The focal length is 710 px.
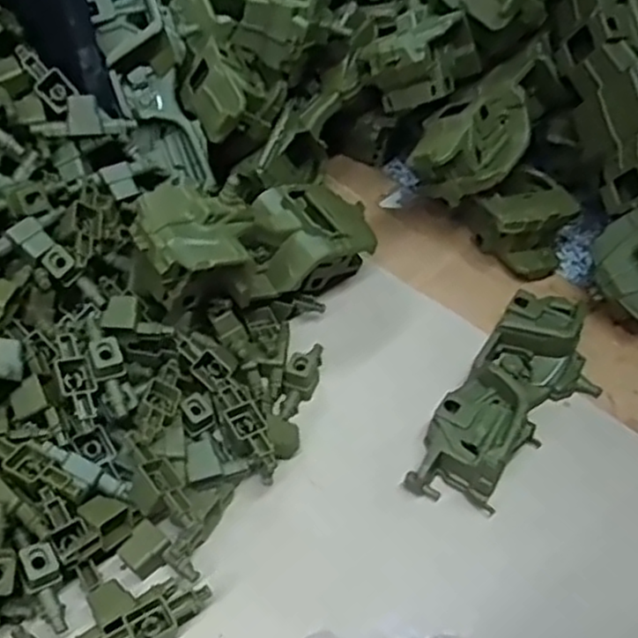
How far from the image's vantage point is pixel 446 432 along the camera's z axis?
43.6cm

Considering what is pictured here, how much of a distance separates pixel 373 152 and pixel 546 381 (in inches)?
11.15

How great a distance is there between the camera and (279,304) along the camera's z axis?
20.18 inches

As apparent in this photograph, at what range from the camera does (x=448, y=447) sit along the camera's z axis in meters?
0.429

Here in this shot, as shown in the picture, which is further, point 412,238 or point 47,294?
point 412,238

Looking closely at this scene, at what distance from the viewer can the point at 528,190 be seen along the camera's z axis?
58.1cm

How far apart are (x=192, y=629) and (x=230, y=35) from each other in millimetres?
429

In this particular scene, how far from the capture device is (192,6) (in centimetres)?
58.8

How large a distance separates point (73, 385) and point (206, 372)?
0.281 ft

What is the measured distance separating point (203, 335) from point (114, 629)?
19.8 cm

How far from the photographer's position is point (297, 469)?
440mm

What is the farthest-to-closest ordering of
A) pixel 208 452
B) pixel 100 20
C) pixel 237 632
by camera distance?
pixel 100 20
pixel 208 452
pixel 237 632

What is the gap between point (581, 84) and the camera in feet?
1.848

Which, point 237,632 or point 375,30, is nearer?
point 237,632

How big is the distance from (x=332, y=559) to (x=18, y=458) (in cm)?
19.2

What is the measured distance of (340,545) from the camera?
420mm

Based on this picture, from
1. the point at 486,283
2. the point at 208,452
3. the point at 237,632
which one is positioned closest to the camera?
the point at 237,632

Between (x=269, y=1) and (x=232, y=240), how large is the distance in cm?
18.4

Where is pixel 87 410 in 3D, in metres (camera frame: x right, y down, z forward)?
(-0.135, 0.054, 0.403)

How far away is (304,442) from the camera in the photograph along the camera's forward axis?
453mm

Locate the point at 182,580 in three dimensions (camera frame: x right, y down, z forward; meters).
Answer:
(-0.076, 0.146, 0.378)

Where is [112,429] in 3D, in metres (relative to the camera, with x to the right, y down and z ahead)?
(-0.130, 0.070, 0.434)

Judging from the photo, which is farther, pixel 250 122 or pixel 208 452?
pixel 250 122
